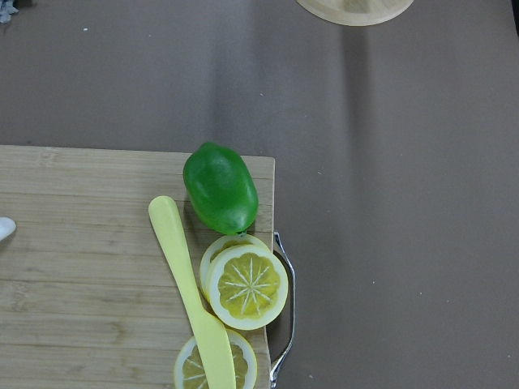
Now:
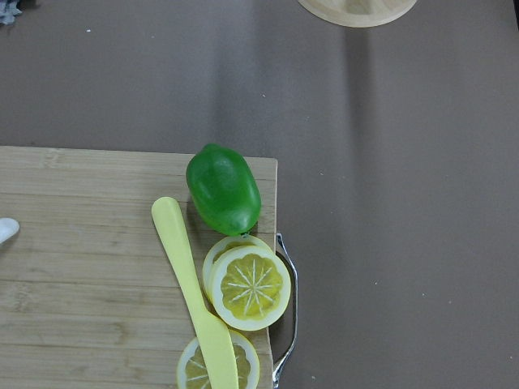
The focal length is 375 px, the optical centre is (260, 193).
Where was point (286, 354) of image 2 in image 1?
[284, 353]
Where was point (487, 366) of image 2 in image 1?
[485, 365]
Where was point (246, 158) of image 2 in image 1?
[243, 157]
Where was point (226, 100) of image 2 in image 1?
[224, 98]
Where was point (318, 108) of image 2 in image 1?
[316, 106]
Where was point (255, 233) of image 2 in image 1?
[253, 232]
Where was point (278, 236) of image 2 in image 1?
[276, 235]
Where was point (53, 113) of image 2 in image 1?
[50, 112]
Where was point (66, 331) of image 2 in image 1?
[63, 330]
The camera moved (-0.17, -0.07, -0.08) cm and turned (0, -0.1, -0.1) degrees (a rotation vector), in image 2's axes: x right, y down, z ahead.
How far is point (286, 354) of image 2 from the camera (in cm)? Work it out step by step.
Same point in image 1: (284, 353)
Lens distortion: small
Corrected for the turn = (284, 353) rotated by (0, 0.1, 0.1) degrees = (284, 353)
Parallax in x = 284 - 286 = -2 px, too small to triangulate
Estimated depth ≈ 28.7 cm
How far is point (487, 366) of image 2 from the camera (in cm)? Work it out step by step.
Same point in image 1: (485, 365)
Lens distortion: small
Corrected for the turn = (485, 365) rotated by (0, 0.1, 0.1) degrees = (486, 366)
Parallax in x = 486 - 487 = -1 px, too small to triangulate
Estimated depth ≈ 29.1 cm
